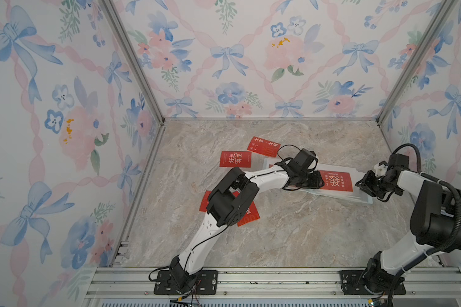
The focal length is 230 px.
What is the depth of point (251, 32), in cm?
92.0
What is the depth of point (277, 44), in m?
0.958
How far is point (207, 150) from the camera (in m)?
1.100
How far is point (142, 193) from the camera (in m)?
0.986
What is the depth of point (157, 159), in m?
1.088
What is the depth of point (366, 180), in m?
0.866
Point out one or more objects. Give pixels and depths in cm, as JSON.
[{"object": "red card", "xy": [227, 157], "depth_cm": 106.5}, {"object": "red card", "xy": [263, 146], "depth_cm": 111.4}]
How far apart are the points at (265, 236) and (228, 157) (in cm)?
39.3
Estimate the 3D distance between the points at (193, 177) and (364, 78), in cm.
90.3
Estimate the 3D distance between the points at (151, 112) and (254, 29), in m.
0.671
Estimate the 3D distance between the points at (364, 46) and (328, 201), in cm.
66.1
